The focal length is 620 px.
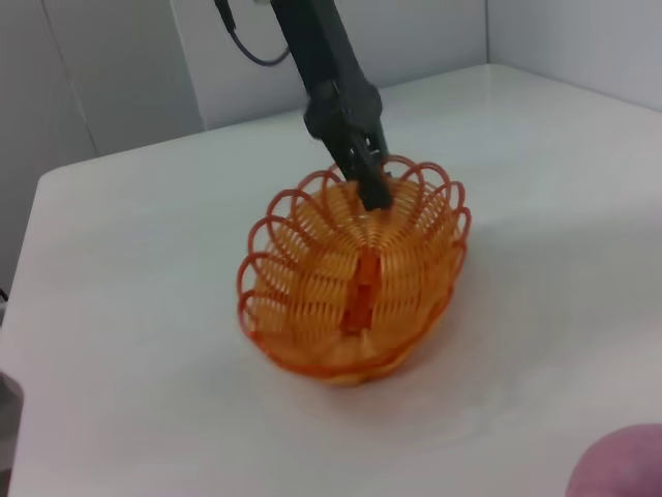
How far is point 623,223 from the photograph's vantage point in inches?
16.99

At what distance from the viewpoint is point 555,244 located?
0.421 meters

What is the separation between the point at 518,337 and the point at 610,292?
0.221 feet

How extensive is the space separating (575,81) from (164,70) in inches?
21.25

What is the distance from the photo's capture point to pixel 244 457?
0.296 m

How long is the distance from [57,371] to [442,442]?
23.9cm

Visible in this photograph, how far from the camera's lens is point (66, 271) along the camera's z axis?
502 millimetres

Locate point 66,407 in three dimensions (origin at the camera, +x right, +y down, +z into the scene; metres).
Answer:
(-0.150, 0.087, 0.351)

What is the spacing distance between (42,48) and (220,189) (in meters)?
0.441

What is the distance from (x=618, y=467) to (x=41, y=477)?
25.7 cm

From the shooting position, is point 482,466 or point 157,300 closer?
point 482,466

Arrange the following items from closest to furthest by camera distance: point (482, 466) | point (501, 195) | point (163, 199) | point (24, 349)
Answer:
point (482, 466)
point (24, 349)
point (501, 195)
point (163, 199)

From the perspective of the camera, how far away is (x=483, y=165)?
0.559 metres

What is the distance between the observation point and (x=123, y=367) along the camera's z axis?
0.376 metres

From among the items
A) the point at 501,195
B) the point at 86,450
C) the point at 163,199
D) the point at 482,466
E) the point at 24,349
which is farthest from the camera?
the point at 163,199

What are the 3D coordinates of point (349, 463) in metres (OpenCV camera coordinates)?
(0.005, 0.096, 0.282)

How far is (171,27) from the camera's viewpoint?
85.2 centimetres

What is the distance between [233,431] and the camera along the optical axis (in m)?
0.312

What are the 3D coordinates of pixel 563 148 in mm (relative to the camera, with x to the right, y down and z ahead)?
(202, -91, 564)

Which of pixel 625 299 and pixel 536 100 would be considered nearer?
pixel 625 299

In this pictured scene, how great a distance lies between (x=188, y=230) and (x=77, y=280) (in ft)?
0.319

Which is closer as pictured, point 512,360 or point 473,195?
point 512,360

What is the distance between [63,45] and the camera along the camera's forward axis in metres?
0.860
